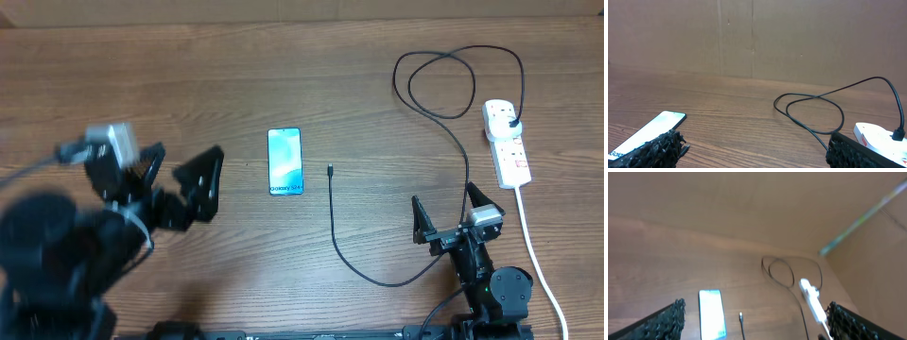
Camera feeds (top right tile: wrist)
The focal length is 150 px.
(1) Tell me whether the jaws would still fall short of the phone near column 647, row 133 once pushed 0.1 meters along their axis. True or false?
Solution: true
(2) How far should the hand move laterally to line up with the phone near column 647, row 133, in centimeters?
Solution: left by 24.9 centimeters
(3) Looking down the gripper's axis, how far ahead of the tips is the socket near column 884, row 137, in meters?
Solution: around 0.153 meters
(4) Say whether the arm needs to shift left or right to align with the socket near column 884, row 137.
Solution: right
